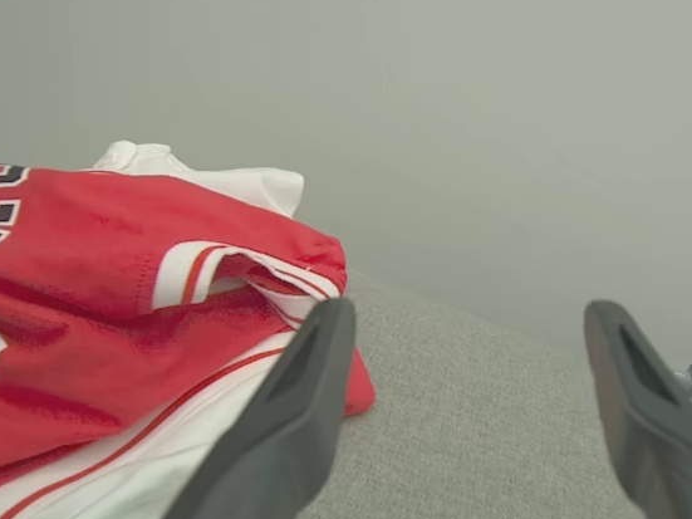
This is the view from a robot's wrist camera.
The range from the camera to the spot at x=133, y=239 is 0.26 m.
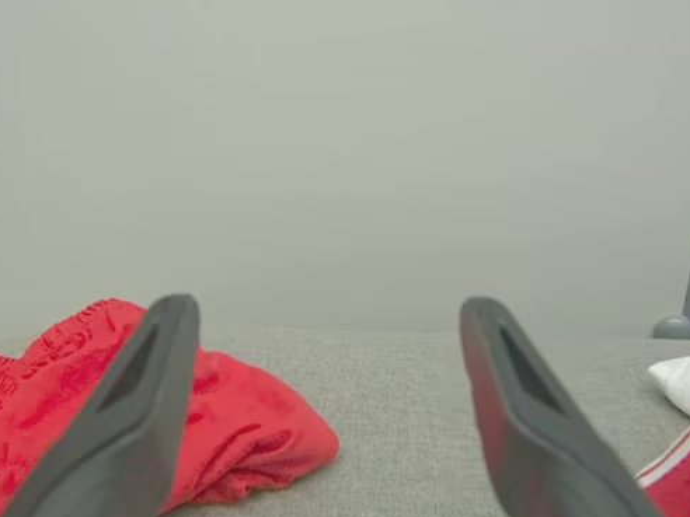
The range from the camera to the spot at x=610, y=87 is 0.66 m.
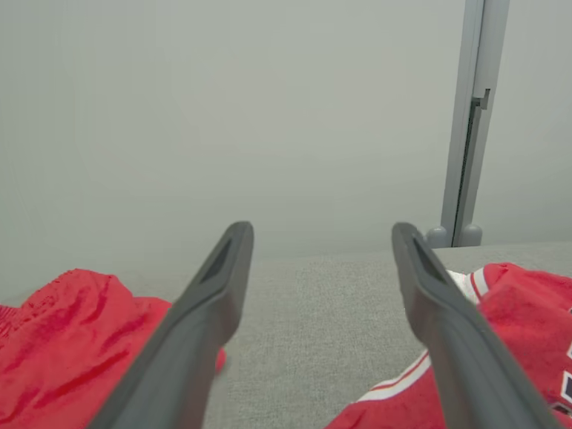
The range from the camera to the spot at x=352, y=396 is 0.24 m.
